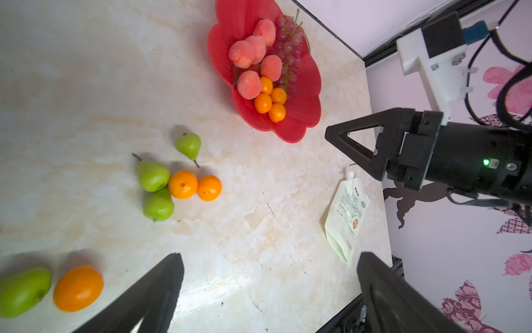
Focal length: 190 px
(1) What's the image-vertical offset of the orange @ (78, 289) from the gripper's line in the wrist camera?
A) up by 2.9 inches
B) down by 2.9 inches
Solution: B)
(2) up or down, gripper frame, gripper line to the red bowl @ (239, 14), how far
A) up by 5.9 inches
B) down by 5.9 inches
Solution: A)
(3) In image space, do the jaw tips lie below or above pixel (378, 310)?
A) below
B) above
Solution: B)
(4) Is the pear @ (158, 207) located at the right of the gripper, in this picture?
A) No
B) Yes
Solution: A)
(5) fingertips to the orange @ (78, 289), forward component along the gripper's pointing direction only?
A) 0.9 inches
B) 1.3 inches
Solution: B)
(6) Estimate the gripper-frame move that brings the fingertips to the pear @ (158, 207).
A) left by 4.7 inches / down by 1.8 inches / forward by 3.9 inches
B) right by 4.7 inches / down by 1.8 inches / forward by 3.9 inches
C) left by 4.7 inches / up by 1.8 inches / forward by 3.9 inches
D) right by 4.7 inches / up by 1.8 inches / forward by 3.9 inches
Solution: A)
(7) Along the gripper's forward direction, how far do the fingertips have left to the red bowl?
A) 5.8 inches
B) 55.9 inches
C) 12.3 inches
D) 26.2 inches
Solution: C)
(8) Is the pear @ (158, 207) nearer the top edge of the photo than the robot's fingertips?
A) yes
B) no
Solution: A)
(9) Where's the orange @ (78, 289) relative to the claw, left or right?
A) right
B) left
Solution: B)
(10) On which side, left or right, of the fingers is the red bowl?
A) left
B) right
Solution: A)
